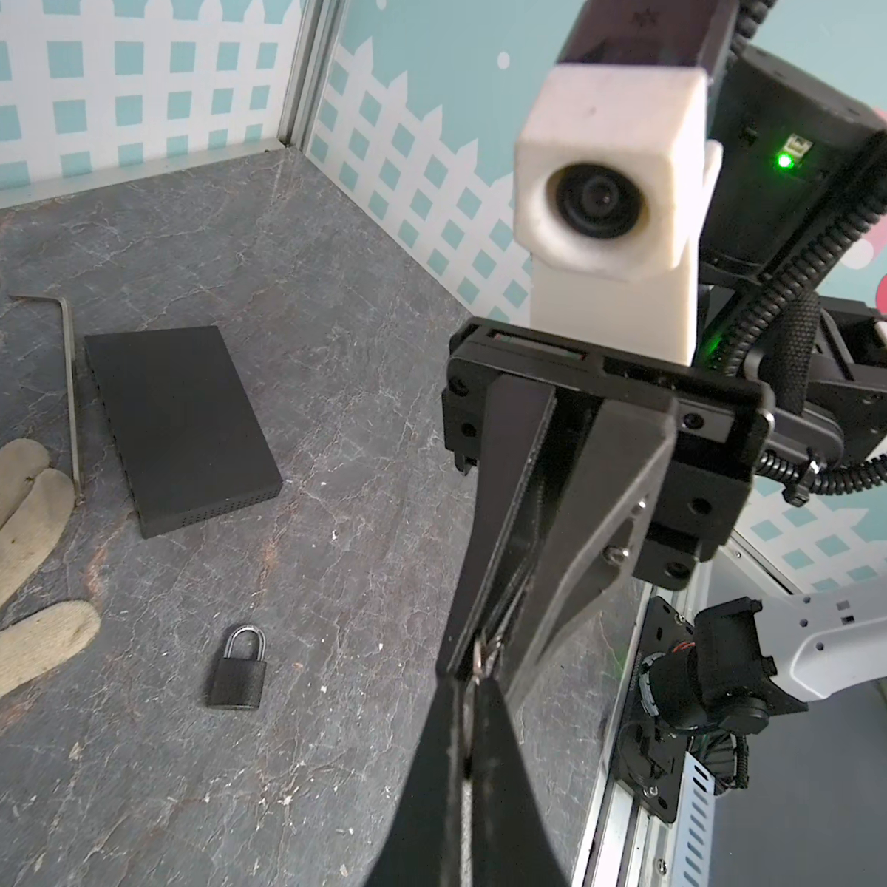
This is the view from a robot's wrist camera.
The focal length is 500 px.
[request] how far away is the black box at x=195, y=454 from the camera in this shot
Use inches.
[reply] 15.0
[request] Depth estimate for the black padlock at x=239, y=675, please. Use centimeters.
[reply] 33.6
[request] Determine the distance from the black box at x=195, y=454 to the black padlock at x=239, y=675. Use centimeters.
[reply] 15.6
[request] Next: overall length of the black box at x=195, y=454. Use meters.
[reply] 0.161
